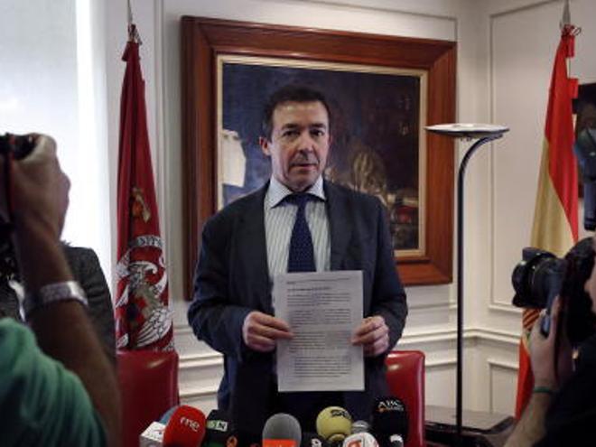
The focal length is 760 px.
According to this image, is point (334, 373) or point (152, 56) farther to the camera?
point (152, 56)

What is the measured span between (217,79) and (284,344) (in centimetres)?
174

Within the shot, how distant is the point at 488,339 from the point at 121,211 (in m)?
2.29

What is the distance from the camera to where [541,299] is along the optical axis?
1.60 m

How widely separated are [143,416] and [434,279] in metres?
2.17

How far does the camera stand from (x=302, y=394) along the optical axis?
2202mm

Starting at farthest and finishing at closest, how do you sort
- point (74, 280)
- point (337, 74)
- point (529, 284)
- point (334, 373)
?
1. point (337, 74)
2. point (334, 373)
3. point (529, 284)
4. point (74, 280)

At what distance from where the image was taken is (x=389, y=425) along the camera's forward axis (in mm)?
1738

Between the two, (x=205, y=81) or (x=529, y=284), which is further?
(x=205, y=81)

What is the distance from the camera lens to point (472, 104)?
4329 millimetres

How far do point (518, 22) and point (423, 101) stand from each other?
0.67 m

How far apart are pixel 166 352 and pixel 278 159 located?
747mm

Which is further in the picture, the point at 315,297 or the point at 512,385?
the point at 512,385

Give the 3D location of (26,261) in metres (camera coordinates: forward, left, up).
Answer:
(0.75, 0.27, -0.04)

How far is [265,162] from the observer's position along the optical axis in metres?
3.65

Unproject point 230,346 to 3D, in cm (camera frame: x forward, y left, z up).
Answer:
(221, 20, -36)

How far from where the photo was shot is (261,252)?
2290mm

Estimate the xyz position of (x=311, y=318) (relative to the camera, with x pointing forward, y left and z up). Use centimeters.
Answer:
(210, -4, -26)

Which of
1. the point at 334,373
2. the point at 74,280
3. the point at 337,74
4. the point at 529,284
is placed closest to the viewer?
the point at 74,280

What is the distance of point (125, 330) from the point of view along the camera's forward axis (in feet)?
9.89

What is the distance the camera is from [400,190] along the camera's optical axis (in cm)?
405

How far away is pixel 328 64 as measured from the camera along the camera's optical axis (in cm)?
380

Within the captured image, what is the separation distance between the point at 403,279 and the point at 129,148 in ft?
5.55
